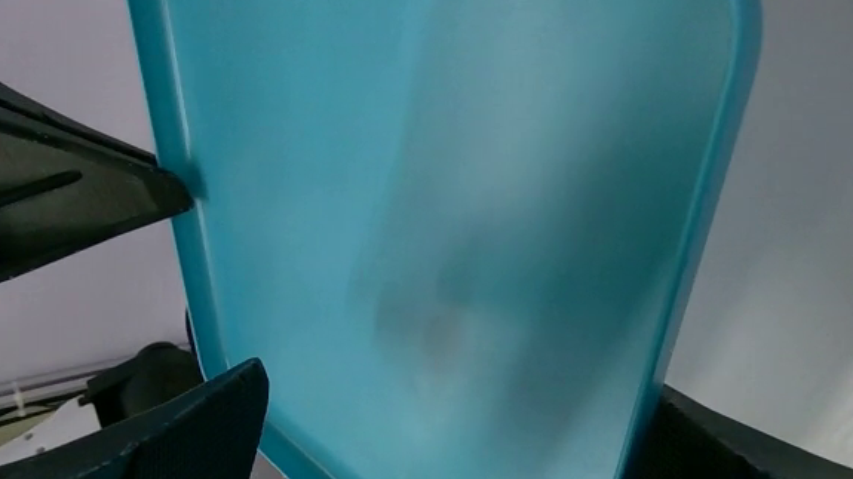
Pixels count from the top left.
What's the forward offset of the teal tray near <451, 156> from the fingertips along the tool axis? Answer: 23 millimeters
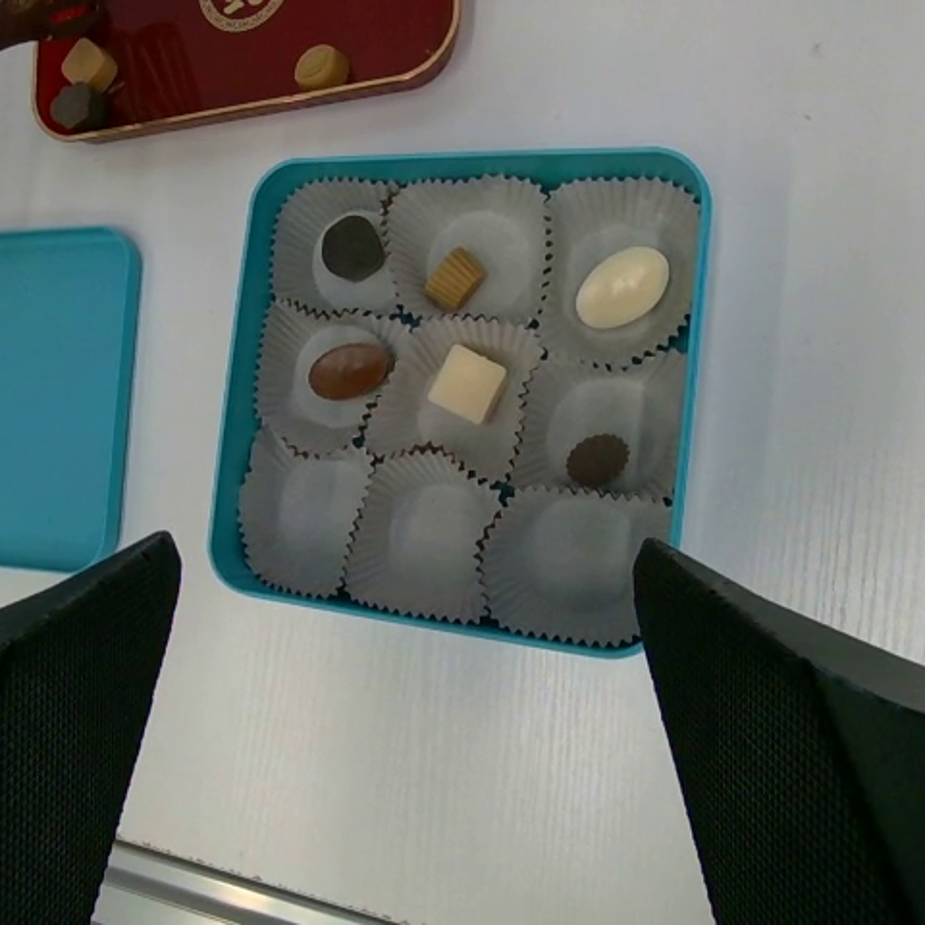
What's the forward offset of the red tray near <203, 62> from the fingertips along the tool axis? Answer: 332 millimeters
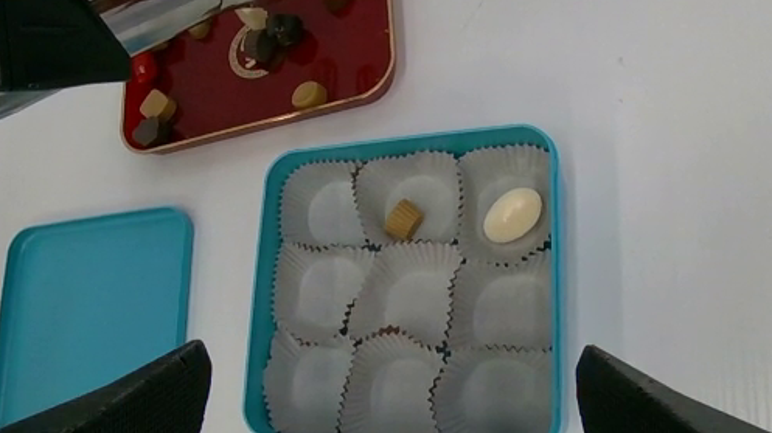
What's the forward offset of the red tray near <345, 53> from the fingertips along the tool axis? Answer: 346 millimeters
